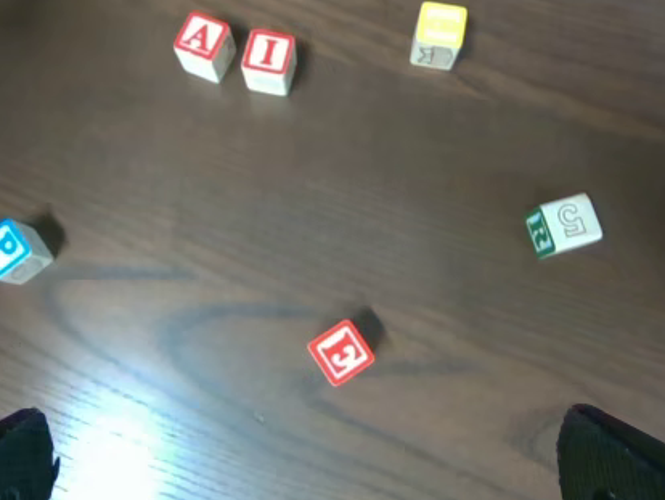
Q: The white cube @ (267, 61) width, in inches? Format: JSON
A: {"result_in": 1.4}
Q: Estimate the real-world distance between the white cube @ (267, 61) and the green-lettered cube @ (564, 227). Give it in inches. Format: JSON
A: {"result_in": 8.5}
